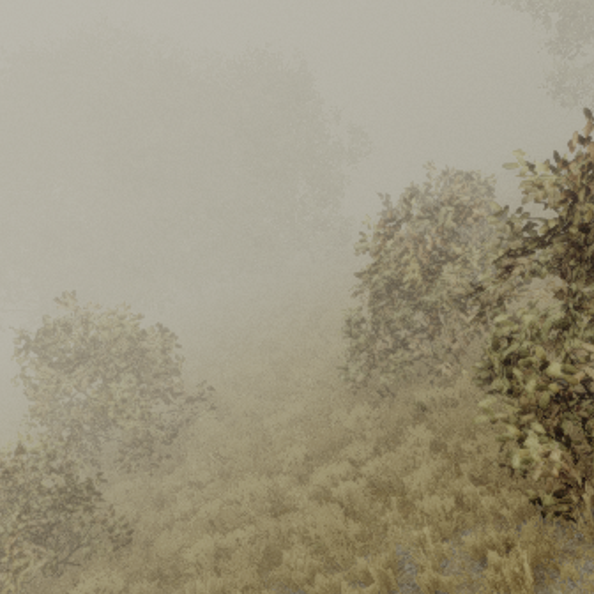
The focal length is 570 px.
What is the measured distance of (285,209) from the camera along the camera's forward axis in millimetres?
30964

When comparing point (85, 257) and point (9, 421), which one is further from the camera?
point (85, 257)

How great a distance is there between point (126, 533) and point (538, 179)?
7332mm

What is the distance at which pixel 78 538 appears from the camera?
903 centimetres

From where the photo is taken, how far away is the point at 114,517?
356 inches

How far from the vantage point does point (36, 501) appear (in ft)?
29.2

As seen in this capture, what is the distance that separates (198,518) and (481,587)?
14.6 ft

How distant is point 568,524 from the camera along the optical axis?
526 cm

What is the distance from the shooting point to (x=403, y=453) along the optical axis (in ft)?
25.5

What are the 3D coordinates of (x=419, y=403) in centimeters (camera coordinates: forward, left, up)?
(893, -202, -177)

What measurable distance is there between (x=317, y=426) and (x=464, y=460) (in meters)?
3.08

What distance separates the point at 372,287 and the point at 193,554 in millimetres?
5006

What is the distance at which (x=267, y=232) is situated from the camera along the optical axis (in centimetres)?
3253

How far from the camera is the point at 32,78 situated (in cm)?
3494

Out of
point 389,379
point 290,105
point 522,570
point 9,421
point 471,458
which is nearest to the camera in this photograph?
point 522,570

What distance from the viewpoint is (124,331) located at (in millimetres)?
11782

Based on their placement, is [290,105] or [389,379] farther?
[290,105]

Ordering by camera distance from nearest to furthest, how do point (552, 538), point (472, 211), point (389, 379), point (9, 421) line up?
point (552, 538)
point (472, 211)
point (389, 379)
point (9, 421)

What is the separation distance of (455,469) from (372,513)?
1.44 meters

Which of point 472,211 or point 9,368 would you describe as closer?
point 472,211

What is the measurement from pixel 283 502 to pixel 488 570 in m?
3.59
